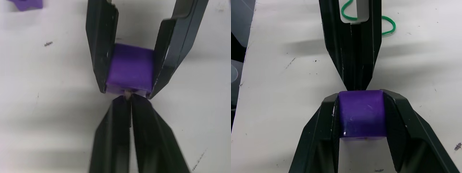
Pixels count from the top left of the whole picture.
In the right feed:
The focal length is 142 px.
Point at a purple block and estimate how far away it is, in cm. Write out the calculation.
Location: (362, 114)
Opposite edges: (360, 91), (363, 137)
Size in the image = √((363 − 360)² + (137 − 91)²) = 46 px
Physical size ≈ 2.8 cm
Distance from the camera = focal length × physical size ÷ size in the image = 142 × 2.8 ÷ 46 = 8.6 cm
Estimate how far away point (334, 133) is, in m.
0.064
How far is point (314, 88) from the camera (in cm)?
12.6
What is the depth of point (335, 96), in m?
0.085
